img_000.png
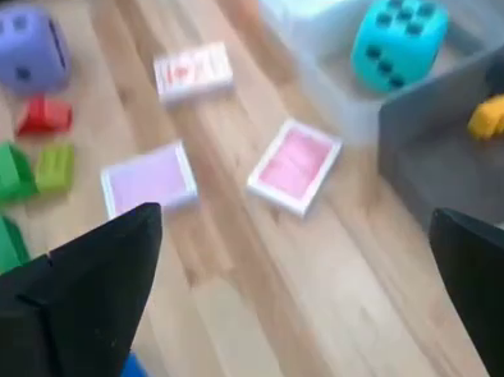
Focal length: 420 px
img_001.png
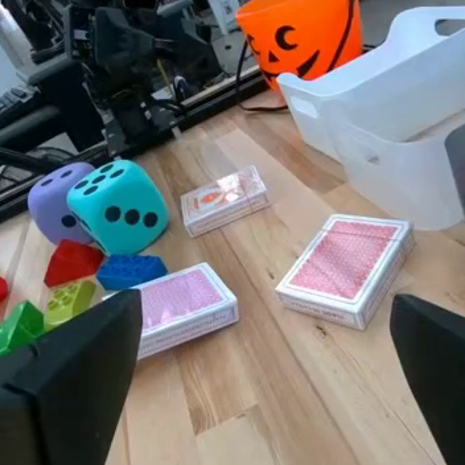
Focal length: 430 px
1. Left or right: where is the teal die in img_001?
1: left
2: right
1
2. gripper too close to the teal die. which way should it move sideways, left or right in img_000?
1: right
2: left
2
